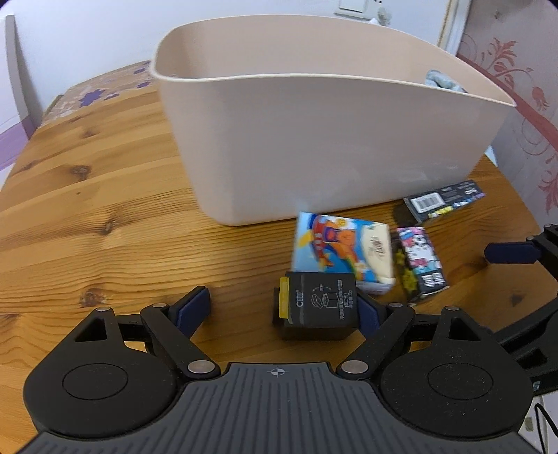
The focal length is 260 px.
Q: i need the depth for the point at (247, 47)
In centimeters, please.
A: 23.5
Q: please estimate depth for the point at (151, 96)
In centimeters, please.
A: 33.1
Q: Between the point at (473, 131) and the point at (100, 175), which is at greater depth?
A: point at (100, 175)
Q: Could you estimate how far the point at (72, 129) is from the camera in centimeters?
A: 29.1
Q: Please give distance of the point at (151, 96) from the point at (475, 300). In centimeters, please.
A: 47.5
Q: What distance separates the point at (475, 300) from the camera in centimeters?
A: 16.1
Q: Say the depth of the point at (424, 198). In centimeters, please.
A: 18.9
